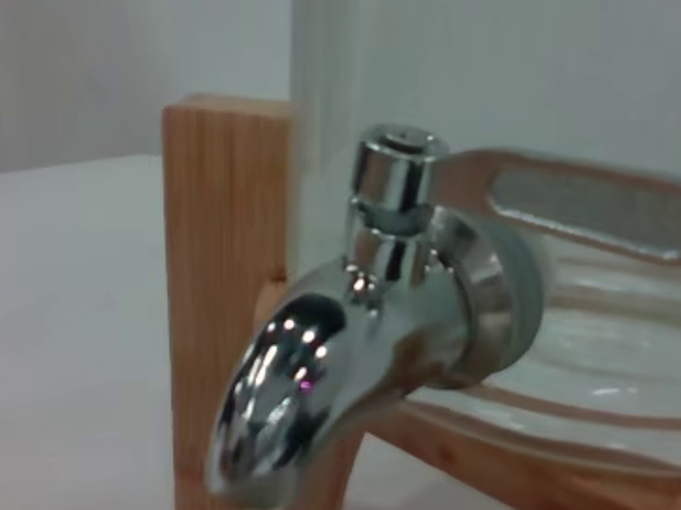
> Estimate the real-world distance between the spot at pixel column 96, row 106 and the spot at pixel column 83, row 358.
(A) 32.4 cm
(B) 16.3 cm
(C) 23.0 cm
A
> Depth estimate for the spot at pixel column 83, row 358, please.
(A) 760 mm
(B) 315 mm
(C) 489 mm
C
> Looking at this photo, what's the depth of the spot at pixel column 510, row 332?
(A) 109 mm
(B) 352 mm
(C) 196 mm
C
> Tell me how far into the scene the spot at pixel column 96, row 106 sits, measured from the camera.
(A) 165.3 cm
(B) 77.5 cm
B
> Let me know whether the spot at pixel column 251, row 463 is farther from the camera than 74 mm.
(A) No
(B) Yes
B
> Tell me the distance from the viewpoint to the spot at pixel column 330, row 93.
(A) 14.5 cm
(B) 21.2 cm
B
